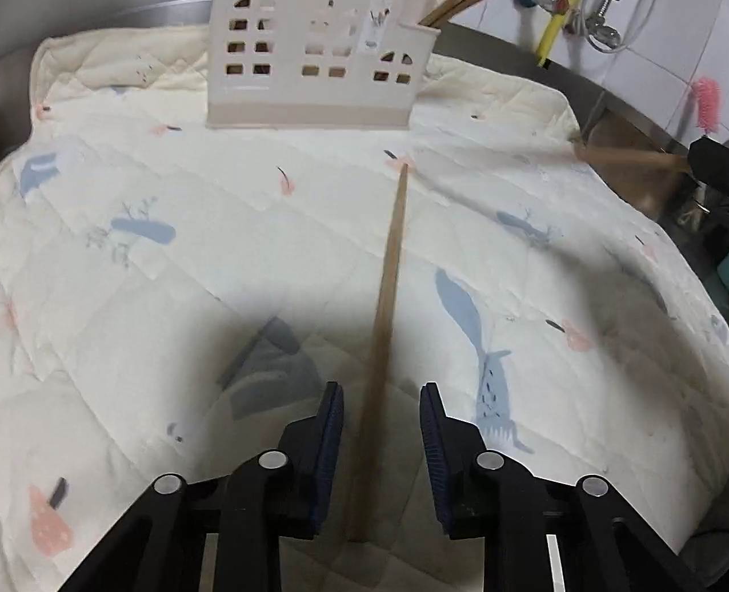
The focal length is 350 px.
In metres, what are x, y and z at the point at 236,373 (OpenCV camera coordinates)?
(-0.050, 0.030, 0.129)

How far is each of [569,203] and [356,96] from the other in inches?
8.81

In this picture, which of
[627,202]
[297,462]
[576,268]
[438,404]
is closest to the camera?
[297,462]

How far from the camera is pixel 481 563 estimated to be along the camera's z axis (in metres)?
0.10

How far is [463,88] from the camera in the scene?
391mm

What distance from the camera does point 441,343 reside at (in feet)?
0.52

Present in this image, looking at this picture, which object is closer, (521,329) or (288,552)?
(288,552)

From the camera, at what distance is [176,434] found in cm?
10.7

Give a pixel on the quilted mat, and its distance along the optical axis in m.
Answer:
(162, 301), 0.142 m

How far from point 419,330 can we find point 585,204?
0.27 m

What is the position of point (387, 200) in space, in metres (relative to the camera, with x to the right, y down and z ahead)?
(0.015, -0.063, 0.223)

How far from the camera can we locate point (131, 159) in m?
0.21

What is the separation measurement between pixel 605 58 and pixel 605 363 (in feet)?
2.06

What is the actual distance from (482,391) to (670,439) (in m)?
0.14

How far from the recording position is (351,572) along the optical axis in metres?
0.09

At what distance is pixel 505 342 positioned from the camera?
164 mm

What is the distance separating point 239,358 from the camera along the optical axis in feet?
0.44

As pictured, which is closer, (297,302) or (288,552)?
(288,552)
